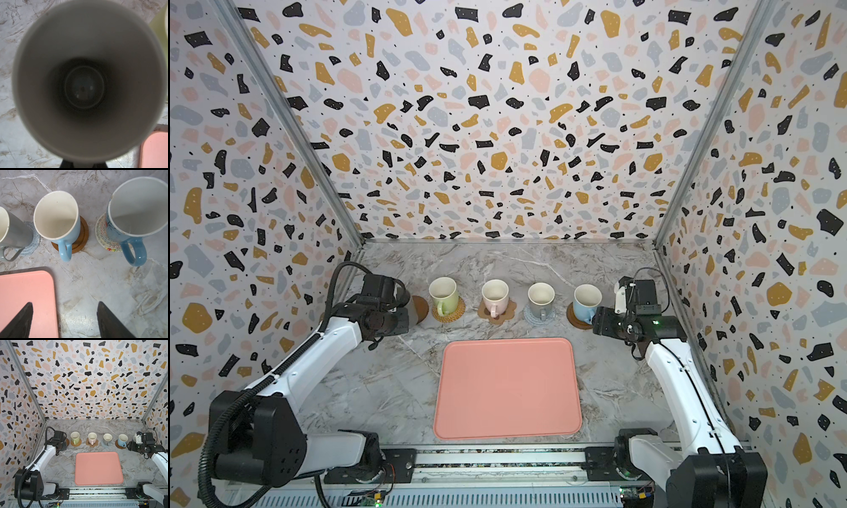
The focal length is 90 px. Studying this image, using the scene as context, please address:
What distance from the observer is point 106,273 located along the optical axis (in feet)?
0.821

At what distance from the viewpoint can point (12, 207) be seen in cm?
28.8

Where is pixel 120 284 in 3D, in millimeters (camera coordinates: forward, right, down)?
(246, 82, 67)

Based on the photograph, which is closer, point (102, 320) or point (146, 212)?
point (102, 320)

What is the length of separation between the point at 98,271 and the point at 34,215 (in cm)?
19.0

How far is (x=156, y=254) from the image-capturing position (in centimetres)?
25.0

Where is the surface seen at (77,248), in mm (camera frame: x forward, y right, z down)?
(250, -19, -12)

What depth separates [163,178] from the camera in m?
0.268

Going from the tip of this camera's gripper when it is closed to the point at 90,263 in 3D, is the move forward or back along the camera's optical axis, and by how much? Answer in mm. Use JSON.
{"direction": "forward", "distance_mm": 162}

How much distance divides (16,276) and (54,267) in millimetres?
125

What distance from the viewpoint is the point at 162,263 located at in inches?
9.73

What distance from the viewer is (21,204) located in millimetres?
287

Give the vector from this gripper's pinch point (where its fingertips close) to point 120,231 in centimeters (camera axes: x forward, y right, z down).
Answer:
(5.7, 7.1, -8.0)

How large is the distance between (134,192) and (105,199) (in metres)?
0.109

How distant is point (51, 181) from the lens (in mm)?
288

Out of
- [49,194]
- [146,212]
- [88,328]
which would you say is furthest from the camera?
[88,328]

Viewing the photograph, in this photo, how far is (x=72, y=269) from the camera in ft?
0.837

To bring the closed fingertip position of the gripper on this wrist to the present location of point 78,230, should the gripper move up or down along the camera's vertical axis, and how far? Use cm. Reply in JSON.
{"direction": "up", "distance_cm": 9.4}

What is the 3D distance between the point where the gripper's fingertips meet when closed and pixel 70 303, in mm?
170

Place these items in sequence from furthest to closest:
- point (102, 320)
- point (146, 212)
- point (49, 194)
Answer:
point (146, 212) → point (49, 194) → point (102, 320)

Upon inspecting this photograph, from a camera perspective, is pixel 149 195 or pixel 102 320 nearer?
pixel 102 320

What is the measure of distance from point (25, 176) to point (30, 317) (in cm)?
41.3

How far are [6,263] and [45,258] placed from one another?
0.469ft

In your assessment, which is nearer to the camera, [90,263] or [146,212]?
[146,212]

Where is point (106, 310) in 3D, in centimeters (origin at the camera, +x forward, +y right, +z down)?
(8.5, 1.8, 4.4)

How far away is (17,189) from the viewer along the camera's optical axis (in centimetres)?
29.5

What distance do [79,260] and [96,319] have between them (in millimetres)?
137
